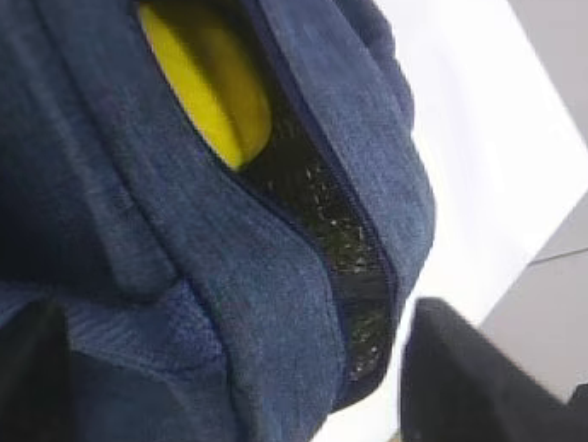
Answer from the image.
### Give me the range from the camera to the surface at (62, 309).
About 11.3 cm.

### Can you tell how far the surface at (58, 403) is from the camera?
Estimated at 11.0 cm.

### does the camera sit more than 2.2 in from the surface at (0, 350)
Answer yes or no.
yes

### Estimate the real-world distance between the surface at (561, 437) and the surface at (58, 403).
6.1 cm or so.

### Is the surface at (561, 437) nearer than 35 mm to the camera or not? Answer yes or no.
no

